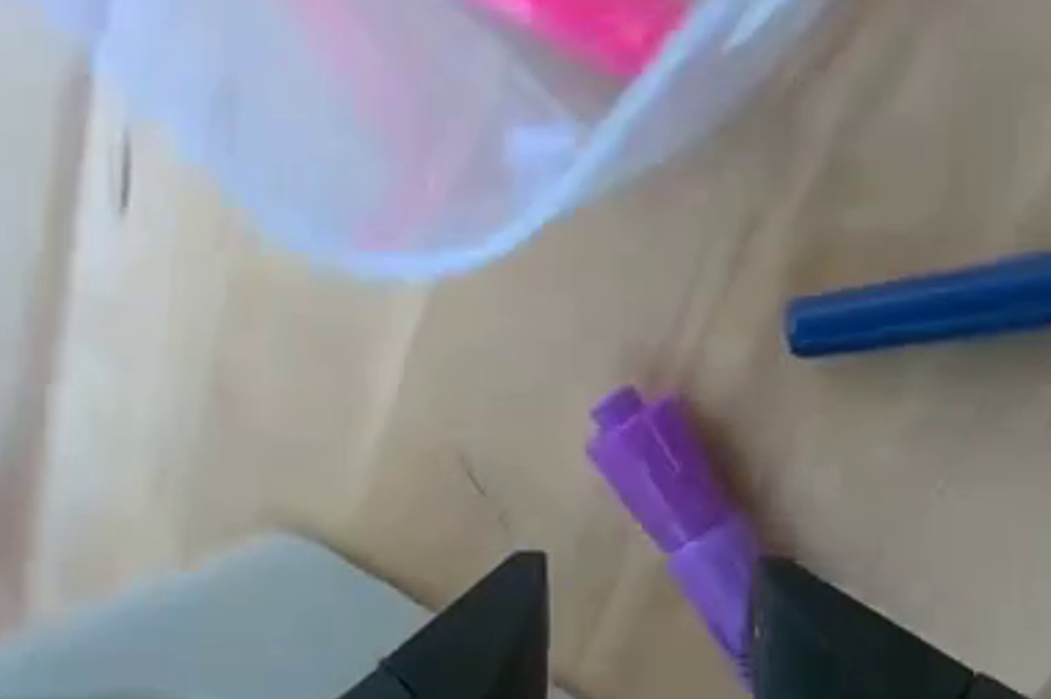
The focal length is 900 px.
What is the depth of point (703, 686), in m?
0.176
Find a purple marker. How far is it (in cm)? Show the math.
Position in the image: (645, 451)
Edges: (661, 547), (729, 500)
Size in the image = √((729 - 661)² + (547 - 500)²) = 83 px
True size ≈ 1.5 cm
Distance from the camera = focal length · true size / size in the image = 900 · 1.5 / 83 = 16.3 cm
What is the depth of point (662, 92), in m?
0.147
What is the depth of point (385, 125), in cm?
16.6
